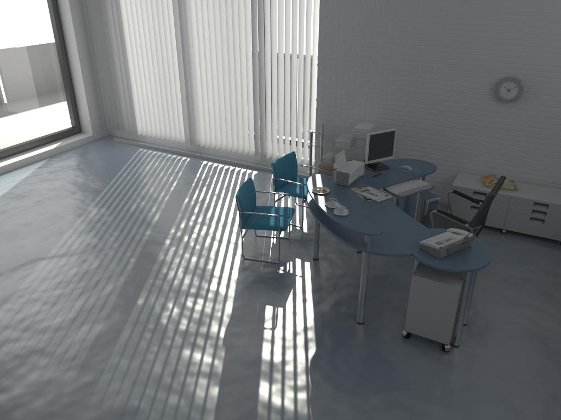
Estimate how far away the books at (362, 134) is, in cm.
601.5
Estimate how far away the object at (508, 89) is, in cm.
526.5
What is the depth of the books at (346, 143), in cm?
618.3
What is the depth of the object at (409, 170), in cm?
517.7
